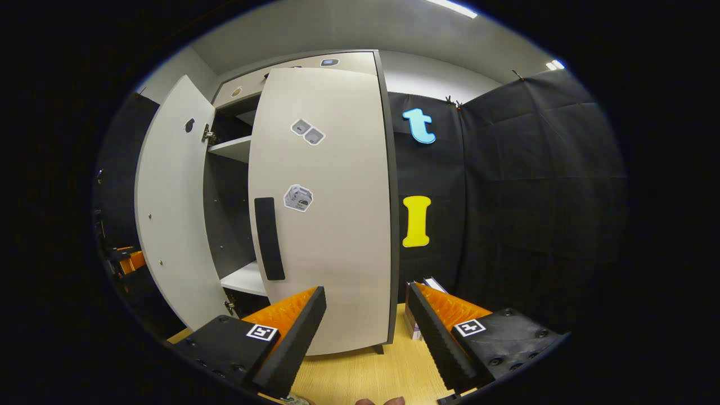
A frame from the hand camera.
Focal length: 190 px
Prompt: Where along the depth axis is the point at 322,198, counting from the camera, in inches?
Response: Depth: 12.7 inches.

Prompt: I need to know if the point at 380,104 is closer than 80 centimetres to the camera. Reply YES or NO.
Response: YES

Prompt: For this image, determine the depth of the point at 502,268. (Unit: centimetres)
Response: Around 72.9 centimetres.

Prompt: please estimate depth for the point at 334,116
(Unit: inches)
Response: Roughly 12.5 inches from the viewpoint.

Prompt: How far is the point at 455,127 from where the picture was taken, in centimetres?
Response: Looks like 107.8 centimetres.

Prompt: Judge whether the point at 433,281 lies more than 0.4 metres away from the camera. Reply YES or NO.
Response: YES

